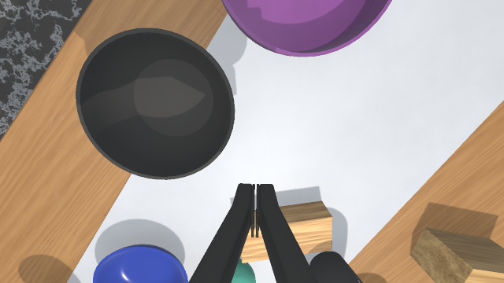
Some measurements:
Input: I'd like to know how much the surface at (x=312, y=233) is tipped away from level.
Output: 0°
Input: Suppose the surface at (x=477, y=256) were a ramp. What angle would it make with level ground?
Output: 90°
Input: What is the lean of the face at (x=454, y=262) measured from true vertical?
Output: 0°
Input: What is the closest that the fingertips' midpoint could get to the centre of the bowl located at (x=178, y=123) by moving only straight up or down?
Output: 7.3 centimetres
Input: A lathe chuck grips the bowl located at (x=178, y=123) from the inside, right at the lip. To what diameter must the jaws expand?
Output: 9.1 centimetres
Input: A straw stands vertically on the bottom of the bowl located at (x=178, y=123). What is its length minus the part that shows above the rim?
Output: 4.7 centimetres
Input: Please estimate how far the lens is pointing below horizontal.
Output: 71°
